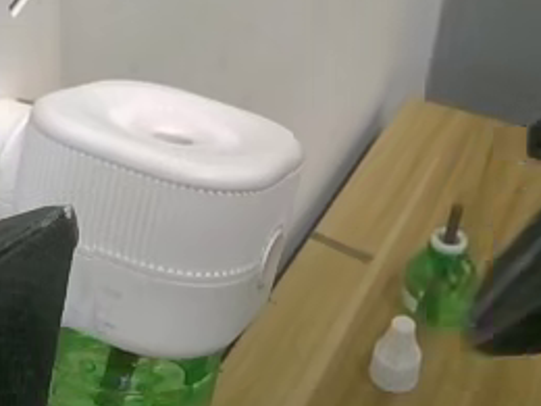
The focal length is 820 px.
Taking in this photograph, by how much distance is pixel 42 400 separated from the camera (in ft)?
0.295

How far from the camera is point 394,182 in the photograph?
2.009 feet

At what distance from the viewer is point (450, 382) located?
1.533ft

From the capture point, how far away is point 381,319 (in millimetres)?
496

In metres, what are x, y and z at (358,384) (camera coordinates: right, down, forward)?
(0.048, 0.100, 0.464)

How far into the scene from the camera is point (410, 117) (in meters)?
0.684

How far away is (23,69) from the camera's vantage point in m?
0.197

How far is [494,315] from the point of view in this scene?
17.1 cm

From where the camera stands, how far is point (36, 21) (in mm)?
197

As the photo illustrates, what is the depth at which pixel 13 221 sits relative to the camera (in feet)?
0.326

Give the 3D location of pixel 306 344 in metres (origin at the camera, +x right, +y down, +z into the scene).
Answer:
(0.020, 0.081, 0.480)
